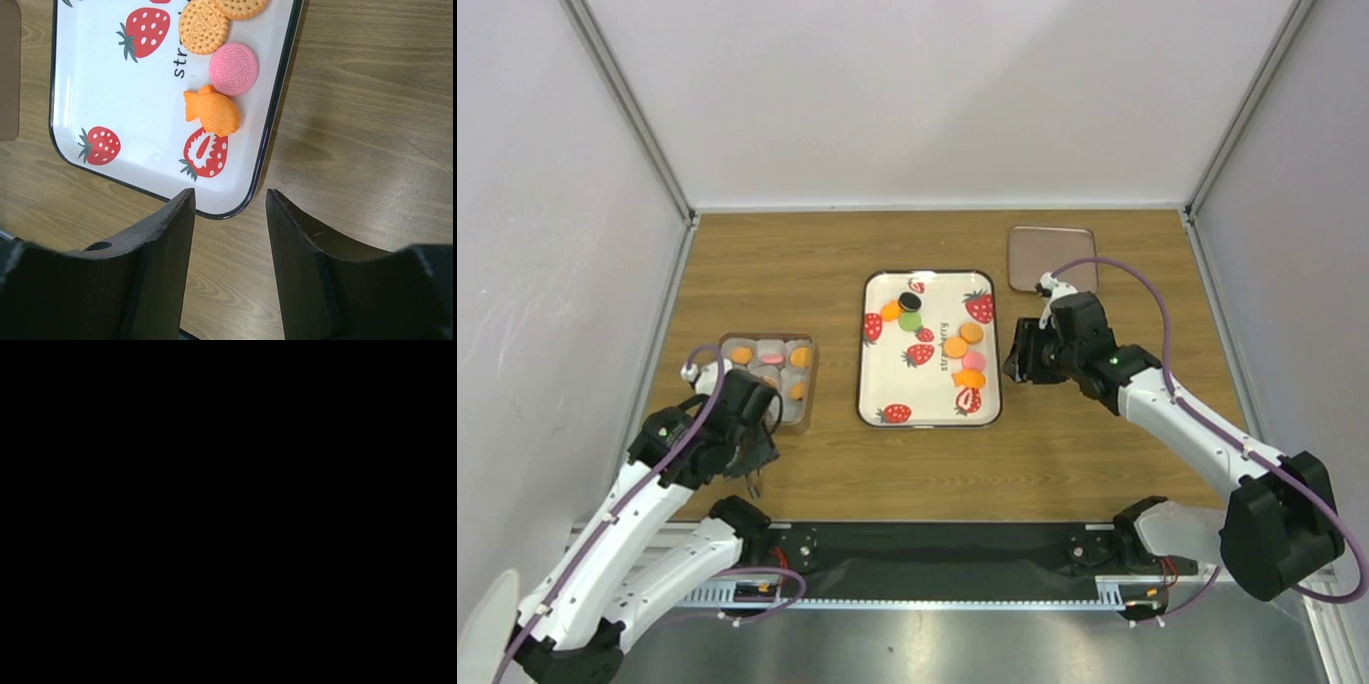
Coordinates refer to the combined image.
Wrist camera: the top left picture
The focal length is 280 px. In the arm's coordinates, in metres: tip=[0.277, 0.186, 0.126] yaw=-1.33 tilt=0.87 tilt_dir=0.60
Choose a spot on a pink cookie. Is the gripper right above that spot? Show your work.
Pink cookie: at (234, 68)
Spot straight below the gripper: (276, 180)
Gap right in the image ≈ -0.033 m
Gap up in the image ≈ 0.097 m
Image right, in the arm's axes = (cos(yaw), sin(yaw)) = (cos(-1.33), sin(-1.33)) = (0.238, -0.971)
Image up, in the arm's axes = (-sin(yaw), cos(yaw)) = (0.971, 0.238)
Move = gap right × image right + gap up × image up = -0.033 × (0.238, -0.971) + 0.097 × (0.971, 0.238) = (0.086, 0.055) m
Goal = tip + move = (0.277, 0.186) + (0.086, 0.055) = (0.363, 0.241) m
Length of the move = √(0.086² + 0.055²) = 0.102 m
Lined up (within 0.02 m)? 0.102 ≥ 0.02, so no
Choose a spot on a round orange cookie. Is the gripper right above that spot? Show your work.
Round orange cookie: at (204, 26)
Spot straight below the gripper: (276, 180)
Gap right in the image ≈ -0.057 m
Gap up in the image ≈ 0.133 m
Image right, in the arm's axes = (cos(yaw), sin(yaw)) = (cos(-1.33), sin(-1.33)) = (0.238, -0.971)
Image up, in the arm's axes = (-sin(yaw), cos(yaw)) = (0.971, 0.238)
Move = gap right × image right + gap up × image up = -0.057 × (0.238, -0.971) + 0.133 × (0.971, 0.238) = (0.116, 0.087) m
Goal = tip + move = (0.277, 0.186) + (0.116, 0.087) = (0.393, 0.273) m
Length of the move = √(0.116² + 0.087²) = 0.145 m
Lined up (within 0.02 m)? 0.145 ≥ 0.02, so no
